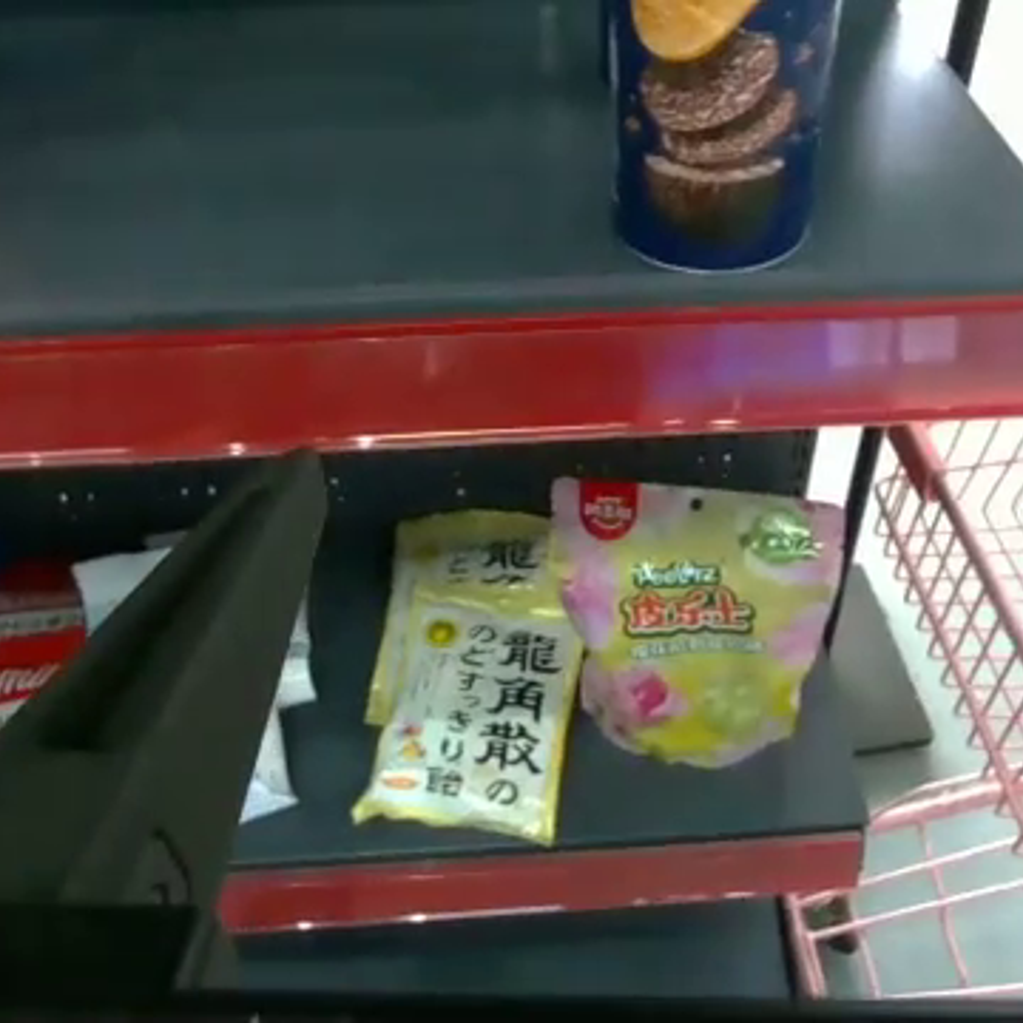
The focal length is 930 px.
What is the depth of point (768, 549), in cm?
53.3
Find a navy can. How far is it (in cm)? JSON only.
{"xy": [717, 72], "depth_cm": 25.1}
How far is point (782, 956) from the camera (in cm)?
91.6
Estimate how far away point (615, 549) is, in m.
0.55
